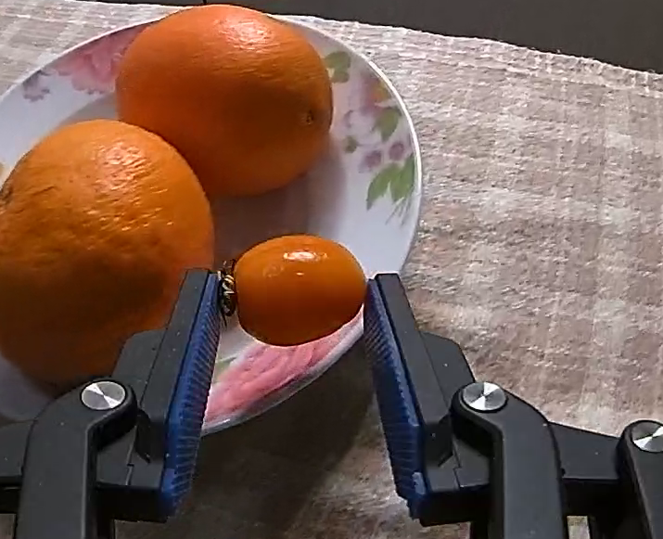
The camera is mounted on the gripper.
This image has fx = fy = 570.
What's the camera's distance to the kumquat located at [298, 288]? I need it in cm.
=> 11.7 cm.
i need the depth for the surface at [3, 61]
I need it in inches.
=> 10.8 in.
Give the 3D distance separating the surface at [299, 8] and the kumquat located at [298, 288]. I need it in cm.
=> 54.3 cm.
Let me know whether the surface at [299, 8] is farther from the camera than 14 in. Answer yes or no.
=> Yes.
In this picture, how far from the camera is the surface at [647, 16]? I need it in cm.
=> 46.3 cm.
